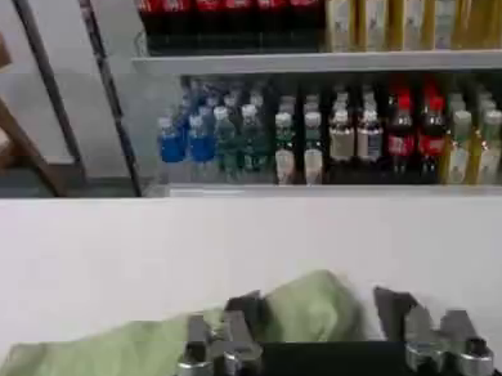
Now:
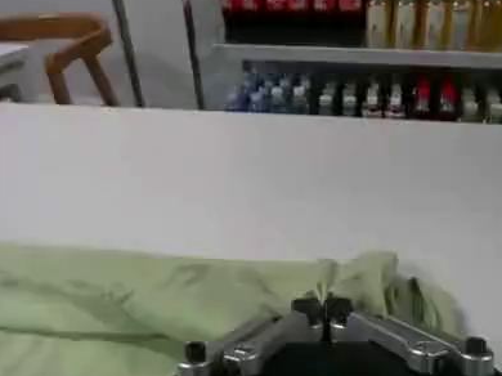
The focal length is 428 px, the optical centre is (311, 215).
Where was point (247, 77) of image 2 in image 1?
[185, 95]
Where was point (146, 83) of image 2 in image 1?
[71, 104]
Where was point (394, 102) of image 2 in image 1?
[368, 116]
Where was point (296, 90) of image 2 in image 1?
[245, 110]
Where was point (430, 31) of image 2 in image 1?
[408, 26]
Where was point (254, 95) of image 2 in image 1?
[193, 119]
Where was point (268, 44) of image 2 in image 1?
[203, 54]
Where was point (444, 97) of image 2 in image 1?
[430, 106]
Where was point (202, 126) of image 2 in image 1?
[39, 243]
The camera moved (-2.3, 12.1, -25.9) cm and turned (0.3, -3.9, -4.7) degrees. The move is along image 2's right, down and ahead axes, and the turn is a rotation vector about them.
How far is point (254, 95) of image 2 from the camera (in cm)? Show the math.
Same point in image 1: (193, 119)
Lens distortion: small
Corrected for the turn = (193, 119) rotated by (-0.3, 3.9, 4.7) degrees = (232, 115)
Shift in x = 232 - 254 = -22 px
Pixels from centre = 232 - 311 = -79 px
Depth = (focal length * move right - pixels from centre * move ahead) / shift = (428 * (-2.3) - (-79) * (-25.9)) / (-22) = (-984.4 - 2046.1) / (-22) = -3030.5 / (-22) = 137.8 cm
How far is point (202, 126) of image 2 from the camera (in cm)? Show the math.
Same point in image 1: (39, 243)
Lens distortion: small
Corrected for the turn = (39, 243) rotated by (-0.3, 3.9, 4.7) degrees = (77, 224)
Shift in x = 77 - 202 = -125 px
Pixels from centre = 77 - 311 = -234 px
Depth = (focal length * move right - pixels from centre * move ahead) / shift = (428 * (-2.3) - (-234) * (-25.9)) / (-125) = (-984.4 - 6060.6) / (-125) = -7045 / (-125) = 56.4 cm
